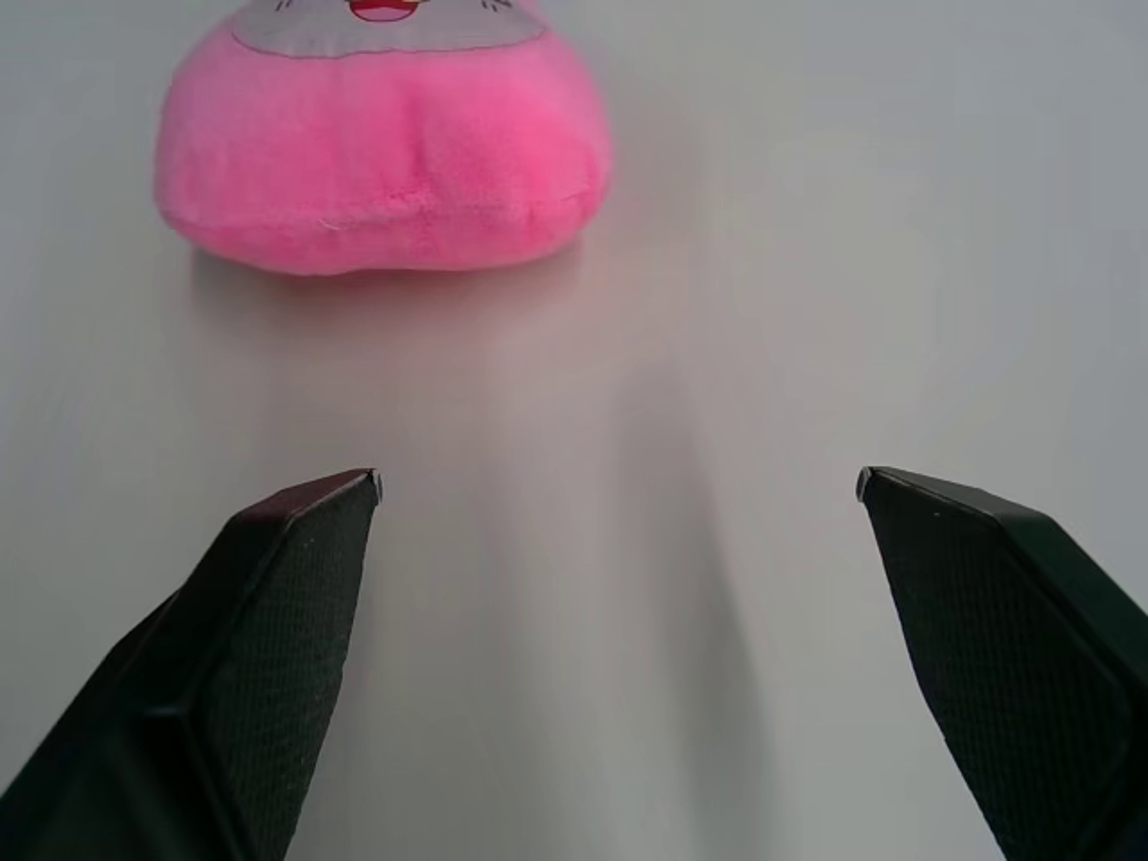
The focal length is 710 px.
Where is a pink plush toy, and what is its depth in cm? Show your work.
Location: (341, 135)
Opposite edges: (160, 137), (607, 137)
Apparent size = 607 - 160 = 447 px
True size ≈ 9.1 cm
Distance = focal length · true size / apparent size = 710 · 9.1 / 447 = 14.5 cm
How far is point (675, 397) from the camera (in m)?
0.17
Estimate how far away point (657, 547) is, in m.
0.15
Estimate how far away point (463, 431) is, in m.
0.16
